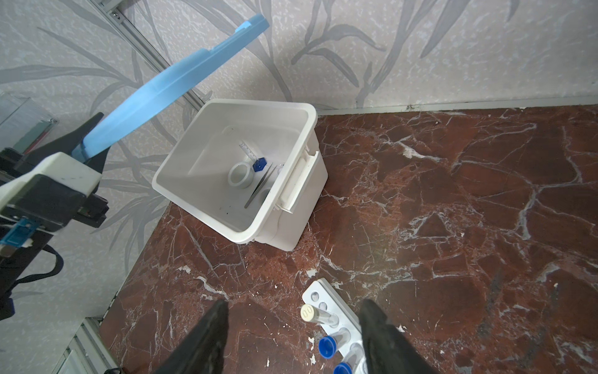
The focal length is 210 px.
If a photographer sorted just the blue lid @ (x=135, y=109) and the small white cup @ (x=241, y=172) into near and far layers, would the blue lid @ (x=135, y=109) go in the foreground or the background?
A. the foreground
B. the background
A. the foreground
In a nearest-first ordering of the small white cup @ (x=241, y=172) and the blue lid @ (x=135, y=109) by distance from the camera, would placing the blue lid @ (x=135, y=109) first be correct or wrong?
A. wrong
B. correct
B. correct
